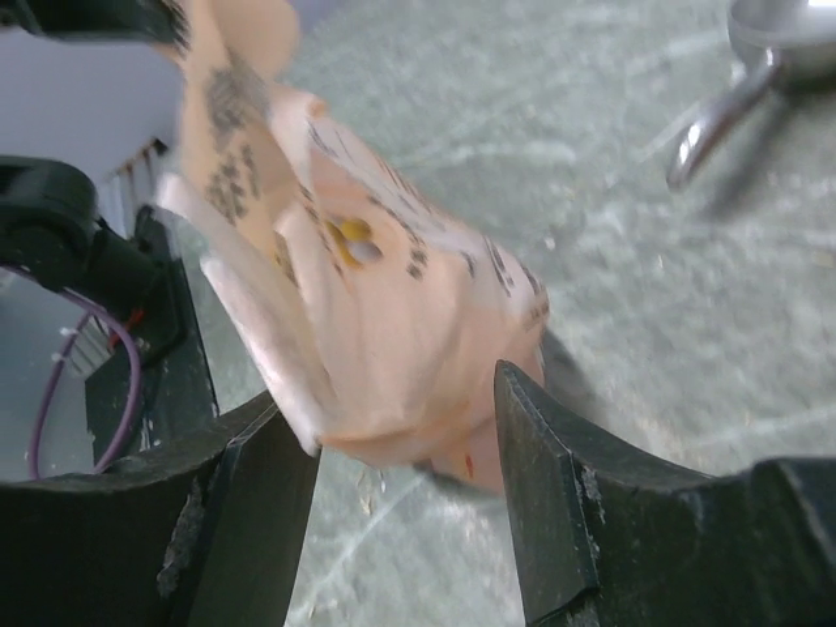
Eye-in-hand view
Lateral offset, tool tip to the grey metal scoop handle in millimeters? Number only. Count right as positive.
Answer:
151
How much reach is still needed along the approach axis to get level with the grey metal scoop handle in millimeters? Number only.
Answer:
156
